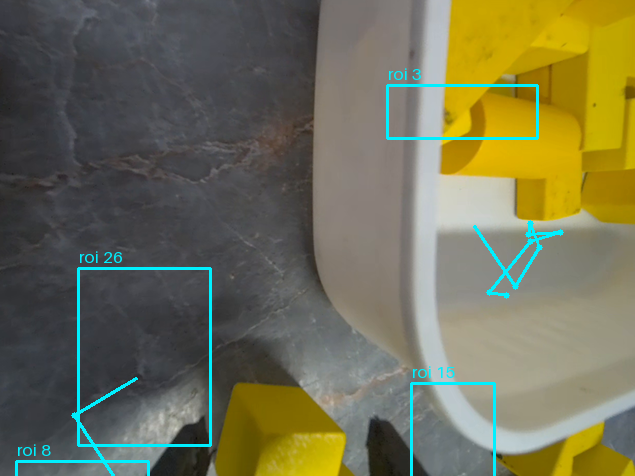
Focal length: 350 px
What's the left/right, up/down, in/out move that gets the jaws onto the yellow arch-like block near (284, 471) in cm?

In the tool frame, the yellow arch-like block near (284, 471) is offset from the fingertips by 0.1 centimeters right, 1.4 centimeters down and 0.1 centimeters forward.

